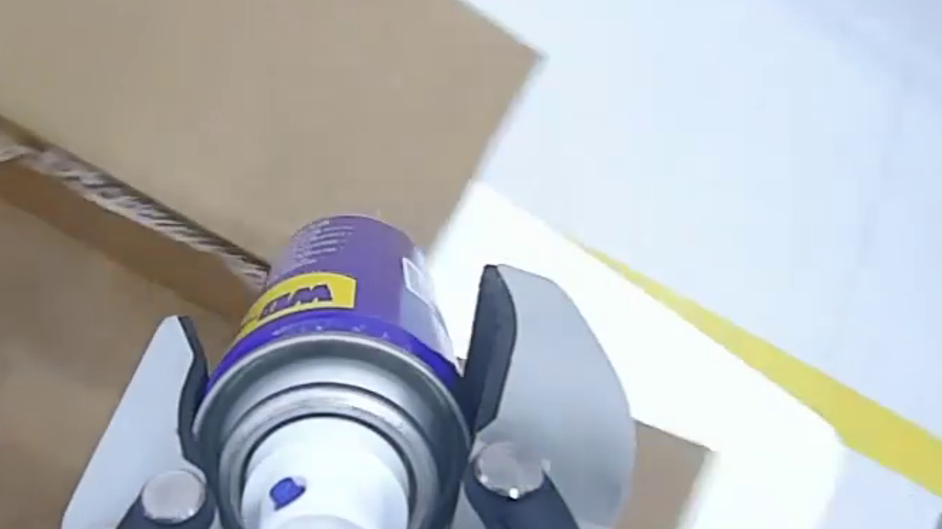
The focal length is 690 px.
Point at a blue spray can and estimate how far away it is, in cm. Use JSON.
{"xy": [332, 434], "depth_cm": 9.4}
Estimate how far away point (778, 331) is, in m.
1.16
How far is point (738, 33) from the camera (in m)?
1.26
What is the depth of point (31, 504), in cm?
37.0
